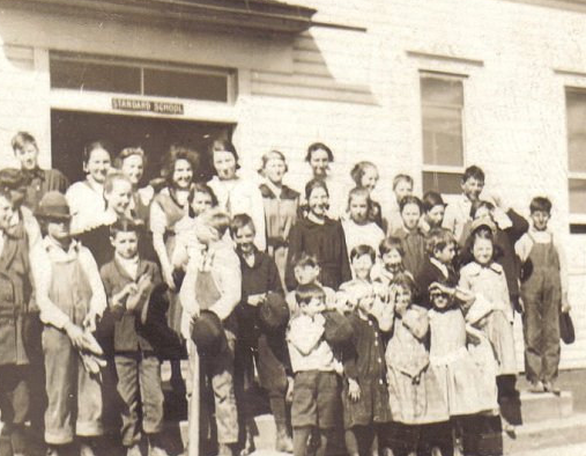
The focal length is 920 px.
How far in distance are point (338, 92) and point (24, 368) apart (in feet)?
18.4

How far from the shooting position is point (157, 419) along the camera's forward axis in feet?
20.6

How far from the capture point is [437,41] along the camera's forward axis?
36.9 feet

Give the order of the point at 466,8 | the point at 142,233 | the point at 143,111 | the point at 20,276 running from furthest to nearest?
the point at 466,8 → the point at 143,111 → the point at 142,233 → the point at 20,276

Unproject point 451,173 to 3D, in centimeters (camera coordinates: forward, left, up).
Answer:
(1126, -192, 67)

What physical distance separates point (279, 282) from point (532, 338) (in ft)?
11.4

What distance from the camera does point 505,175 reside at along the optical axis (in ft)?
38.4

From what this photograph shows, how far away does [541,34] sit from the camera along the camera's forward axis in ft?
39.7

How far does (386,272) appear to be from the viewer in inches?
284

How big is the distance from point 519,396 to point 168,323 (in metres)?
3.60

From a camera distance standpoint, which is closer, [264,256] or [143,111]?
[264,256]

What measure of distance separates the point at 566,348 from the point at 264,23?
575cm

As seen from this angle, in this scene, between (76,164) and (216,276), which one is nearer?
(216,276)

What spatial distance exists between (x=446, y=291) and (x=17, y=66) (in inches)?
173

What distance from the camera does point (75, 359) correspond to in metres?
6.02

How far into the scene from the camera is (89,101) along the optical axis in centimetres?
882

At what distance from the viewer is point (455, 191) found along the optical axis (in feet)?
37.0

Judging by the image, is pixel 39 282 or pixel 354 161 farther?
pixel 354 161

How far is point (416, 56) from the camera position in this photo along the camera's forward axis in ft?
36.4

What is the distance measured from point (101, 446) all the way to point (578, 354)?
7.51 m

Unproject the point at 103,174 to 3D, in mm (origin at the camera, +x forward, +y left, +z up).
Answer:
(7081, 1464, 415)

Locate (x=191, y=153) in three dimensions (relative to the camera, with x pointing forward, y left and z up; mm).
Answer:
(7340, 812, 595)

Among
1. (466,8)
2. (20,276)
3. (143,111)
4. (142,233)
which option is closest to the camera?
(20,276)
